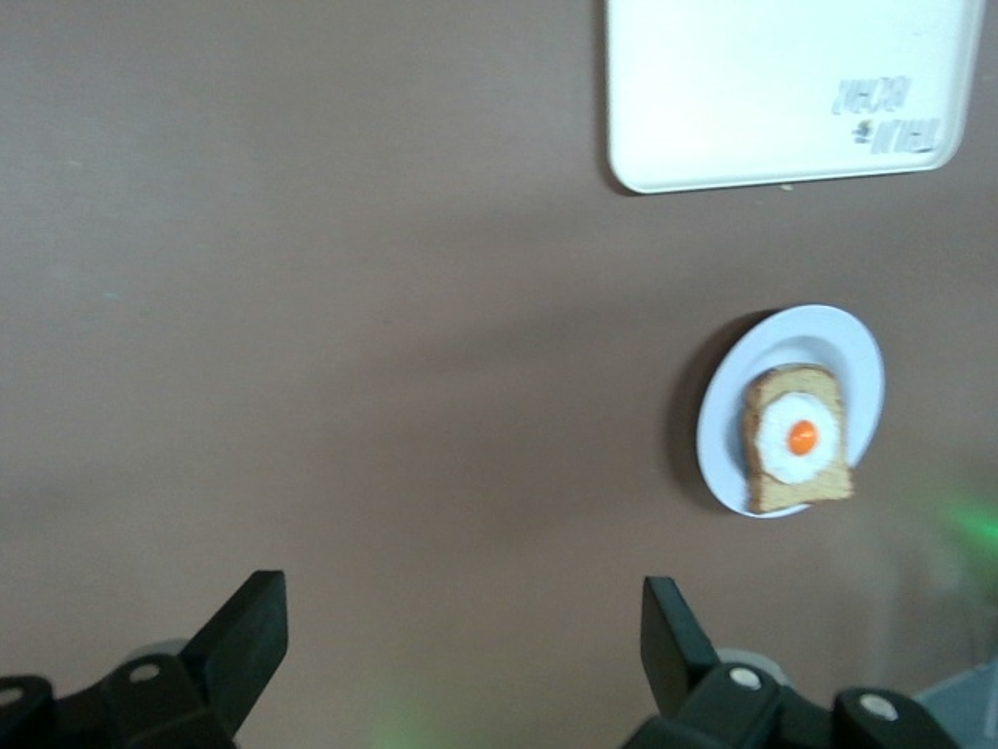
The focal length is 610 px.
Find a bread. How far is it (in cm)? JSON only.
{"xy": [805, 383], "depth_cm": 59.2}
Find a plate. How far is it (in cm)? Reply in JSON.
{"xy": [813, 334], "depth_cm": 57.5}
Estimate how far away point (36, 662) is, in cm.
46.6
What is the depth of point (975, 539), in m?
0.79
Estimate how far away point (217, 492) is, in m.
0.47
